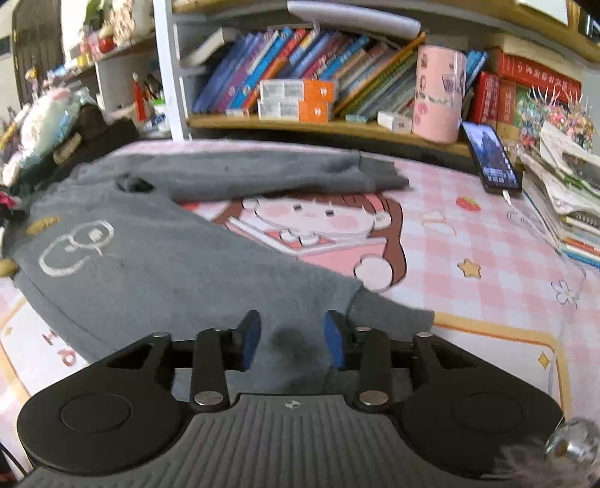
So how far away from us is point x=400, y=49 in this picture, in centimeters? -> Around 37.6 centimeters
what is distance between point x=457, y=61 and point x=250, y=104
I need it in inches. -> Around 16.8 inches
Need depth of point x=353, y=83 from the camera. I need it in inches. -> Around 18.2 inches
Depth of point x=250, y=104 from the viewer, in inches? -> Around 21.7 inches
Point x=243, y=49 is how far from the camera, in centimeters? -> Around 49.4 centimeters
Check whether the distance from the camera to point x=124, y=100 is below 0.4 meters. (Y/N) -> N
